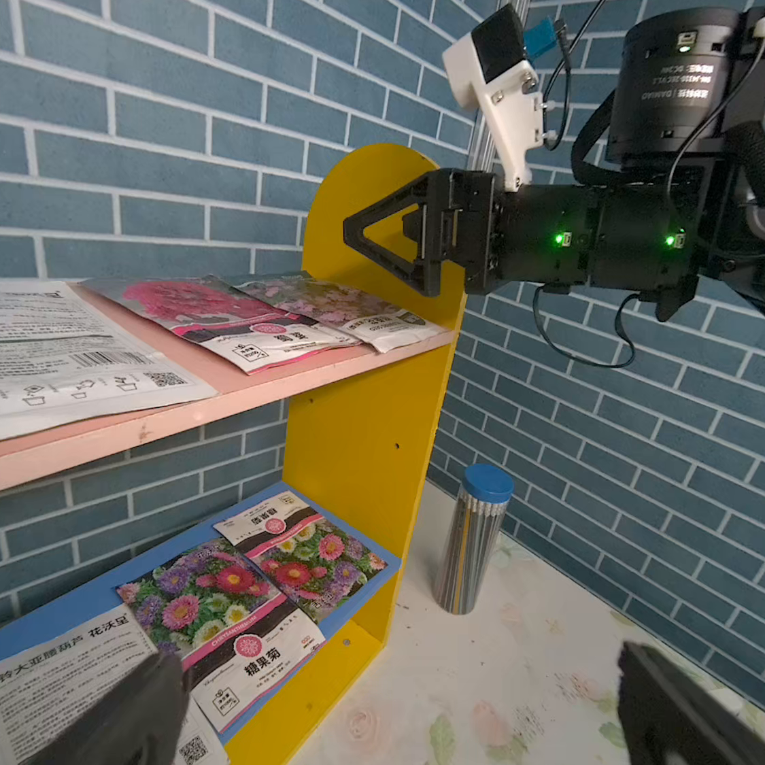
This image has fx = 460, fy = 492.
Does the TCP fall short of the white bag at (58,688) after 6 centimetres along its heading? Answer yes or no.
yes
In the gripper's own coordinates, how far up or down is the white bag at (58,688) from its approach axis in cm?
down 24.3 centimetres
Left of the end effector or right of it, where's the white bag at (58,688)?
left
